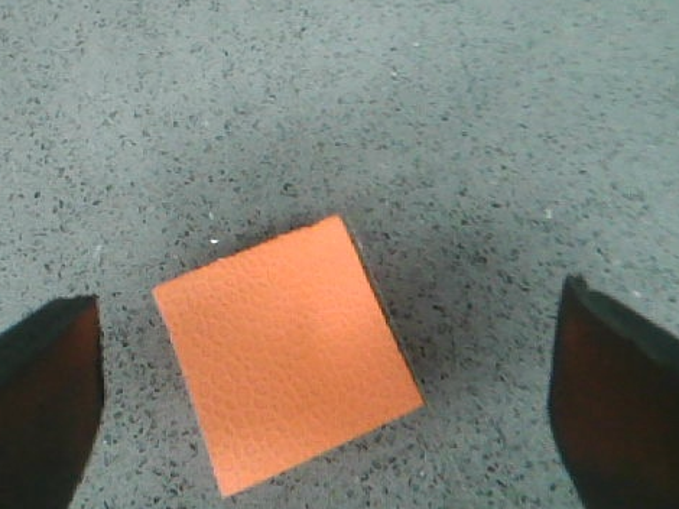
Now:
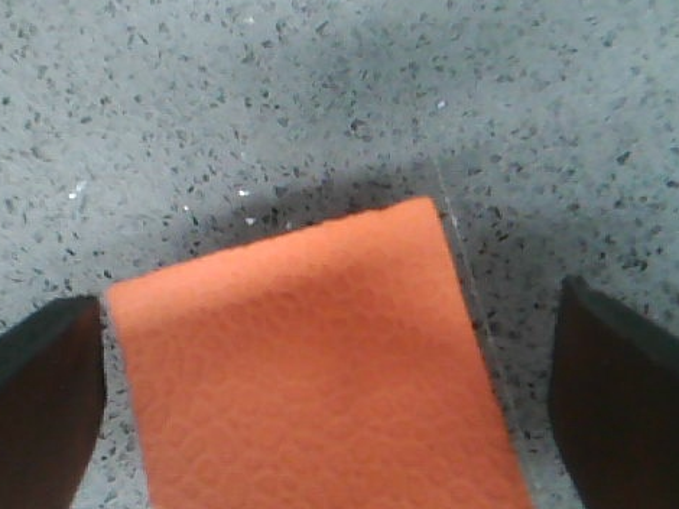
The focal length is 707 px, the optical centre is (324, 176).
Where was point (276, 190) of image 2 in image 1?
[237, 236]
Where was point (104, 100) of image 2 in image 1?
[109, 187]
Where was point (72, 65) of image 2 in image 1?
[82, 165]
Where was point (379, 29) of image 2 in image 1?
[294, 121]
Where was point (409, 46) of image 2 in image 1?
[316, 131]
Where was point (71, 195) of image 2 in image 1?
[92, 256]
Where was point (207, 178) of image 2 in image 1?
[187, 233]
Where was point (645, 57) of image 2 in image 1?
[469, 125]
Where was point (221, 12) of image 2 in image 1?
[185, 119]
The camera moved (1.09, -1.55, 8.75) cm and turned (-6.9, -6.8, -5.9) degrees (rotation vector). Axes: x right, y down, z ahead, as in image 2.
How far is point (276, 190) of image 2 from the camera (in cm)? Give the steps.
In image 1: (237, 236)
Lens distortion: small
Corrected for the turn = (237, 236) rotated by (6.9, 6.8, 5.9) degrees = (320, 146)
Disparity in x = 320 − 276 = 44 px
Pixels from centre = 320 − 324 = -4 px
Depth = (focal length × move right − pixels from centre × move ahead) ÷ disparity = (707 × 1.09 − (-4) × 8.75) ÷ 44 = (770.63 − (-35)) ÷ 44 = 805.63 ÷ 44 = 18.3 cm
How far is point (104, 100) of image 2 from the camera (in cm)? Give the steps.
In image 1: (109, 187)
Lens distortion: small
Corrected for the turn = (109, 187) rotated by (6.9, 6.8, 5.9) degrees = (201, 85)
Disparity in x = 201 − 104 = 97 px
Pixels from centre = 201 − 324 = -123 px
Depth = (focal length × move right − pixels from centre × move ahead) ÷ disparity = (707 × 1.09 − (-123) × 8.75) ÷ 97 = (770.63 − (-1076.25)) ÷ 97 = 1846.88 ÷ 97 = 19.0 cm
